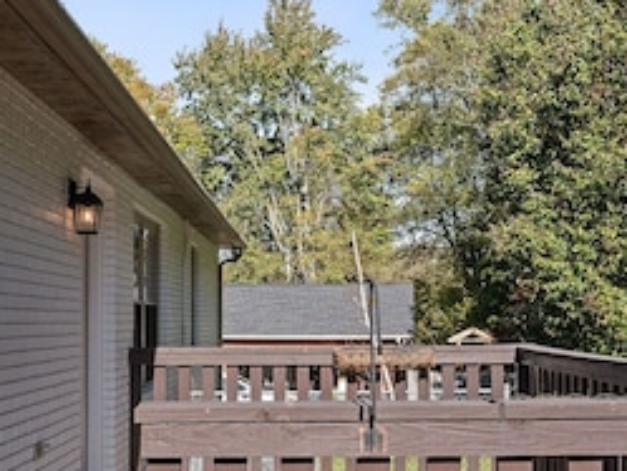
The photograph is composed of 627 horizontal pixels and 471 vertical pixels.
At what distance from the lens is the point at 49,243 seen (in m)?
5.45

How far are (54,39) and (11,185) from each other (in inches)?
43.0

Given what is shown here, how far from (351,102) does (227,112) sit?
4.82m

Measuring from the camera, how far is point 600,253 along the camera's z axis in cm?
1043

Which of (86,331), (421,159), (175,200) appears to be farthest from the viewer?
(421,159)

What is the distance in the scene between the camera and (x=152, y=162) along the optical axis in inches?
273

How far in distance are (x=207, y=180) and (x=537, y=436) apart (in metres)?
35.5

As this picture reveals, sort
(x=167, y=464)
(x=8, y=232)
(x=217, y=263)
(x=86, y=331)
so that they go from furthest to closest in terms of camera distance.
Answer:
1. (x=217, y=263)
2. (x=86, y=331)
3. (x=8, y=232)
4. (x=167, y=464)

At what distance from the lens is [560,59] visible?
11488 mm

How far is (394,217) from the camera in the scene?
32.4m

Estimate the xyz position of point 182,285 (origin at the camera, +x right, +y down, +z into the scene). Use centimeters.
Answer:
(-158, 61, 1177)

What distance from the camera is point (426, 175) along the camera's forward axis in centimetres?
2783

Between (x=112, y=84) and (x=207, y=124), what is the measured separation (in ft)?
111

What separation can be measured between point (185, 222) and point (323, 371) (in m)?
6.16

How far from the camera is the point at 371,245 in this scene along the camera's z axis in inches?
1410

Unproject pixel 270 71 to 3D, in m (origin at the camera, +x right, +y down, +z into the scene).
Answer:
(-1.66, -6.29, 38.15)

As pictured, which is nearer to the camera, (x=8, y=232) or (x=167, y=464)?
(x=167, y=464)

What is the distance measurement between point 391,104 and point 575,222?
20.0m

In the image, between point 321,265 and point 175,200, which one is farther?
point 321,265

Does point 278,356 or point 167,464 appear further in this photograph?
point 278,356

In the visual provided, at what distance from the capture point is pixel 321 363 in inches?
233

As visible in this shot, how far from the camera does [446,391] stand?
576cm

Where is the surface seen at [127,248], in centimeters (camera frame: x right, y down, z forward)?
(-148, 10, 776)
